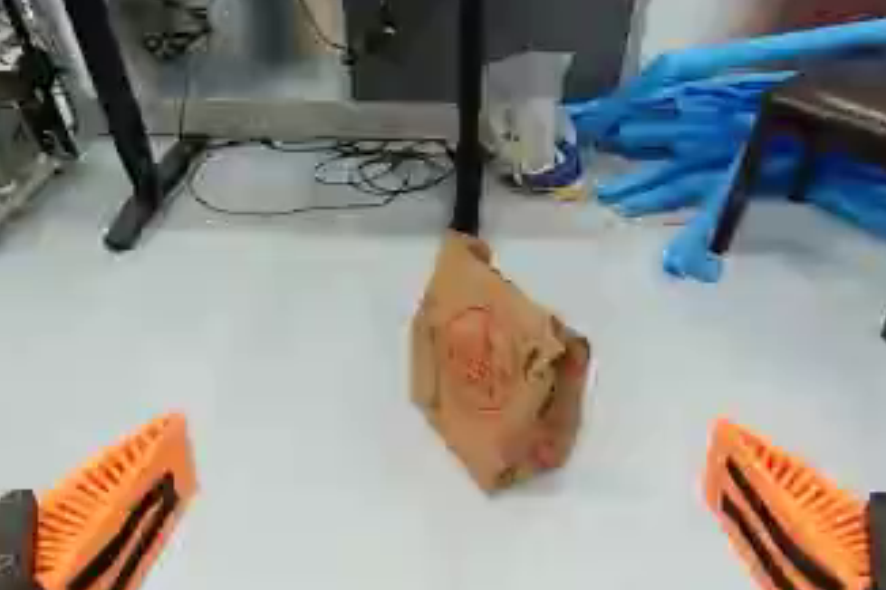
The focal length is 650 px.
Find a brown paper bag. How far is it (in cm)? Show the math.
Location: (498, 368)
Edge pixels: (420, 305), (570, 447)
Span in pixels = √((570 − 420)² + (447 − 305)²) = 207 px
Physical span ≈ 36.6 cm
Distance = focal length × physical span ÷ span in pixels = 650 × 36.6 ÷ 207 = 114.9 cm
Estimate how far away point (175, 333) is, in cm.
143.7
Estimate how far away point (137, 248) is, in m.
1.657
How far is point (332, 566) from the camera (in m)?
1.034
